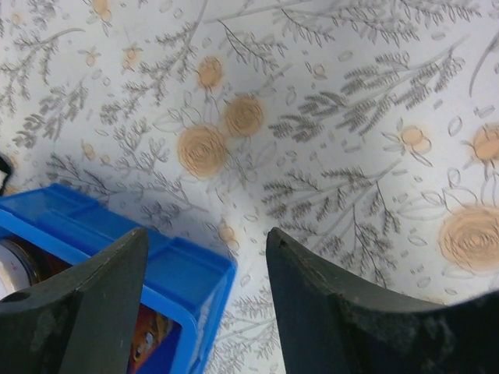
> I need the approach-axis distance from the fingertips to the blue plastic divided tray located at (54, 216). In inches, please. Return JSON.
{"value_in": 2.4}
> Must the jaws be moved left so they line up with the blue plastic divided tray located at (54, 216)? Return JSON.
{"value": true}
